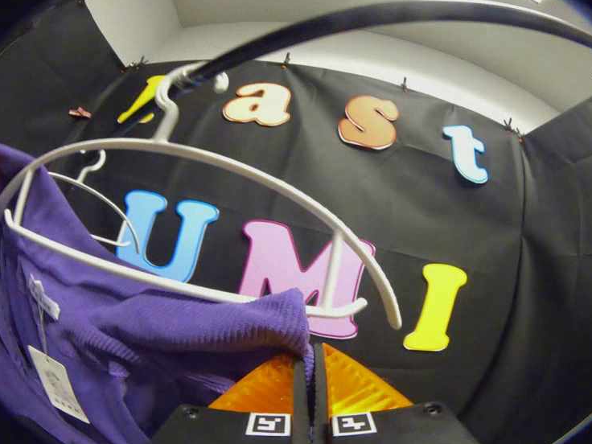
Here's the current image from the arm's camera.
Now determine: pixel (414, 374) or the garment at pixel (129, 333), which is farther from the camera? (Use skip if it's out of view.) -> Pixel (414, 374).
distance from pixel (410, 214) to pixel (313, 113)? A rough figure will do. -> 47 centimeters.
